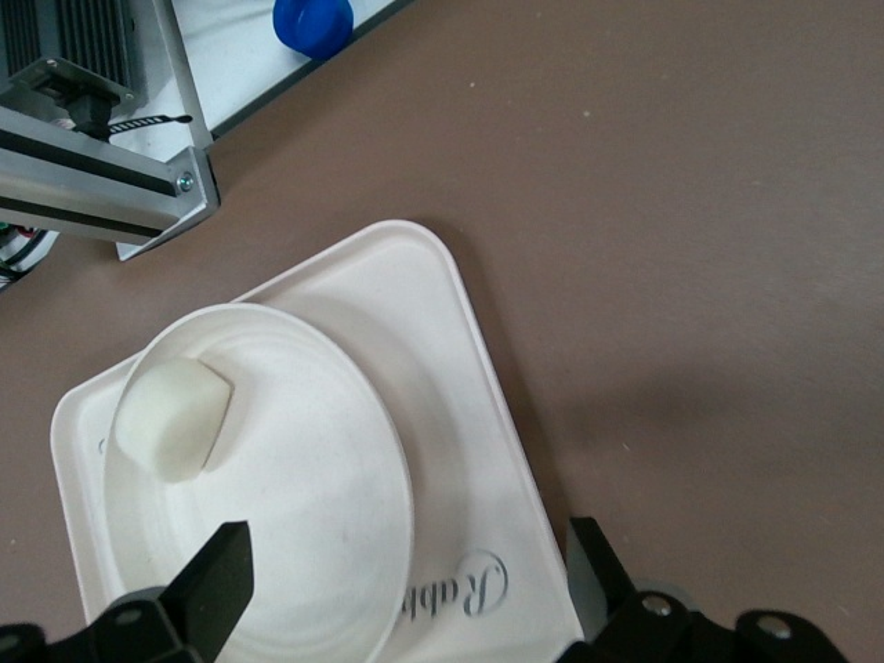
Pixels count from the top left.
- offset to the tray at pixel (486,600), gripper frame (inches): 1.2 right, then 2.6 down, then 2.6 forward
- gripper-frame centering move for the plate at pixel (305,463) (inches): 2.4 left, then 0.8 down
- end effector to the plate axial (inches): 4.4
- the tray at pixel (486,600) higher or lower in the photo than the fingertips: lower
